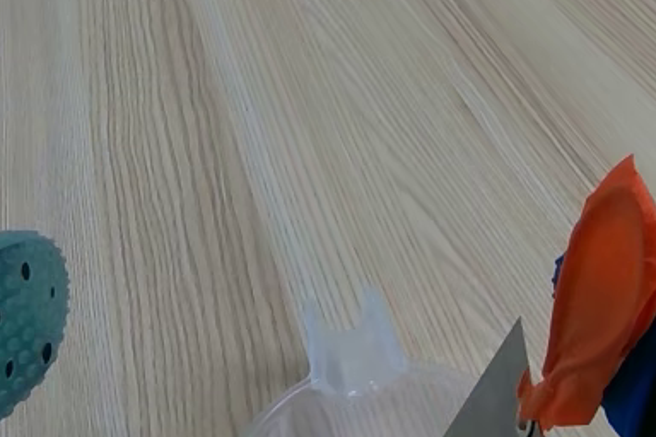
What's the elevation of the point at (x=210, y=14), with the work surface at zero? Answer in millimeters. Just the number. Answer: 0
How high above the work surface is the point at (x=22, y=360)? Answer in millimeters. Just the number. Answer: 177
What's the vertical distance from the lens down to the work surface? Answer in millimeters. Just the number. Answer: 269
